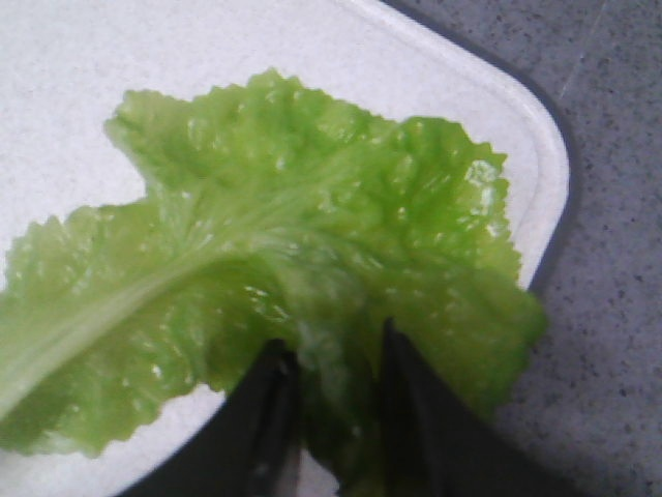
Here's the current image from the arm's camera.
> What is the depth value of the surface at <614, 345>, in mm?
It's about 162 mm away.
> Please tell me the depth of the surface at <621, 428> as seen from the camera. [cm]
Somewhere near 15.3 cm.
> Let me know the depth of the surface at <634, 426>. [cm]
About 15.4 cm from the camera.
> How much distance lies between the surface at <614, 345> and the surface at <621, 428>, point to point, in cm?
About 2.5 cm apart.
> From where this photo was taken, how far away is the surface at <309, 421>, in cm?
It's about 10.4 cm away.
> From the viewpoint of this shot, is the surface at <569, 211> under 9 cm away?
no
